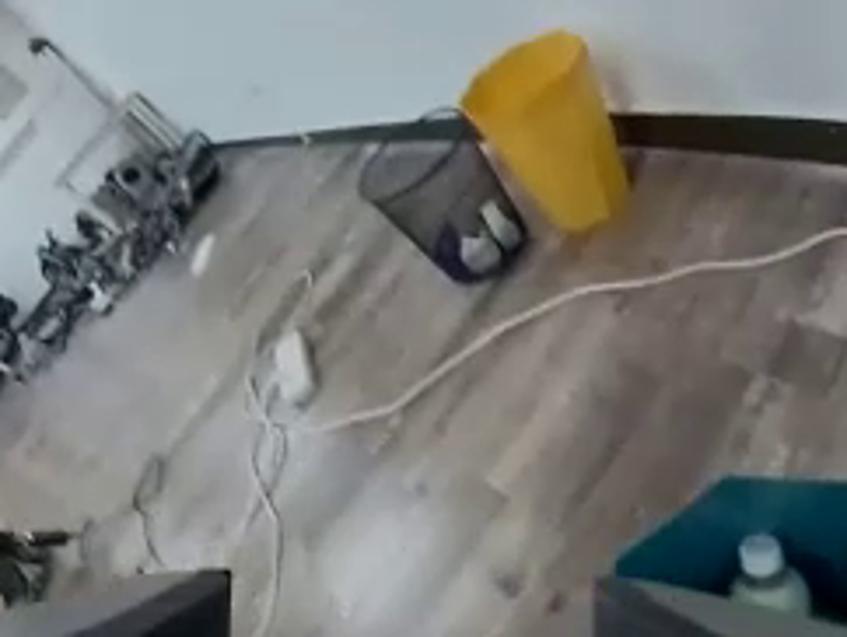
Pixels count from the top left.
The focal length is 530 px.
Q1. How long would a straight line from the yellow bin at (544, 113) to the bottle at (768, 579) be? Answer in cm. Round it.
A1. approximately 68 centimetres

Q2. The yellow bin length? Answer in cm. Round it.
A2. approximately 34 centimetres

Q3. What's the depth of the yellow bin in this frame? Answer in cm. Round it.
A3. approximately 76 centimetres

